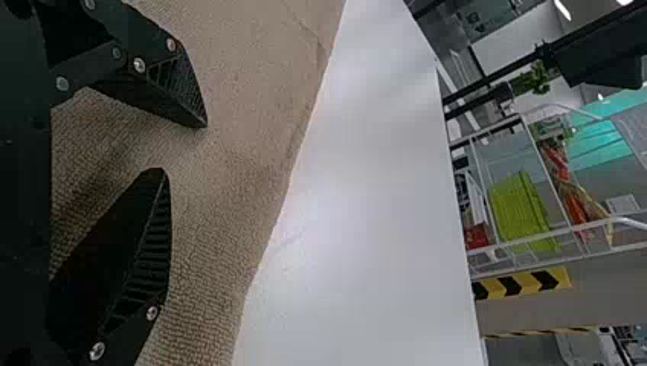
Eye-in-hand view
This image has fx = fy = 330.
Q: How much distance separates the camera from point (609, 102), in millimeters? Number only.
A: 2131
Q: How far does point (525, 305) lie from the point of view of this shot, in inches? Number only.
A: 82.7
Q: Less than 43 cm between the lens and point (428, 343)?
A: Yes.
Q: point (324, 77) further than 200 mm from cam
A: Yes.
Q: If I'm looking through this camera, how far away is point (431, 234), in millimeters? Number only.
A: 444
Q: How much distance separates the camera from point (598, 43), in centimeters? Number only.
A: 172.6
